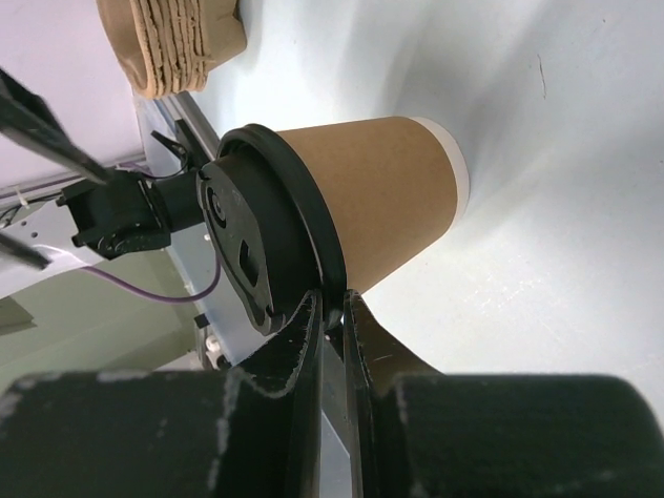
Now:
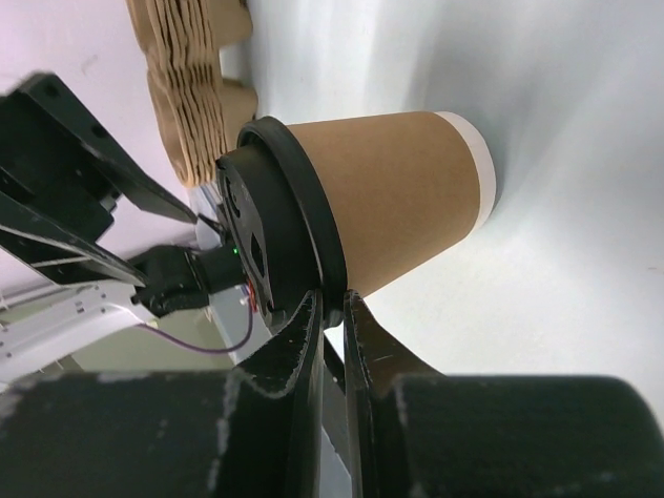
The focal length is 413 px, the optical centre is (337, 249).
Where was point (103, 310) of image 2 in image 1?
[36, 252]
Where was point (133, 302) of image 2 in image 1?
[76, 243]
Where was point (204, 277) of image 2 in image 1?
[164, 212]
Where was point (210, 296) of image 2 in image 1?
[172, 235]
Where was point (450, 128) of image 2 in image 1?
moved
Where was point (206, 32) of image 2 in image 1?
out of view
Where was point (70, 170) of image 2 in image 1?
out of view
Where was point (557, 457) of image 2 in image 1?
on the gripper
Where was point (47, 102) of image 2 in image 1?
out of view
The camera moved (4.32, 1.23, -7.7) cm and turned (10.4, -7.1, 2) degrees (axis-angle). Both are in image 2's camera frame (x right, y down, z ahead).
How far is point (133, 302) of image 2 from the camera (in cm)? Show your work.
Same point in image 1: (76, 243)
Lens distortion: small
With the camera's turn undone = (76, 243) rotated by (-10.4, 7.1, -2) degrees = (141, 324)
Parallax in y = 324 - 302 = 22 px
Pixels from centre = 324 - 249 = 75 px
Depth = (focal length * move down - pixels from centre * move ahead) / parallax = (413 * 1.23 - 75 * (-7.7)) / 22 = (507.99 - (-577.5)) / 22 = 1085.49 / 22 = 49.3 cm
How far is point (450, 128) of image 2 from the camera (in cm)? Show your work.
Same point in image 1: it moved, so can't triangulate
Estimated depth ≈ 17.0 cm
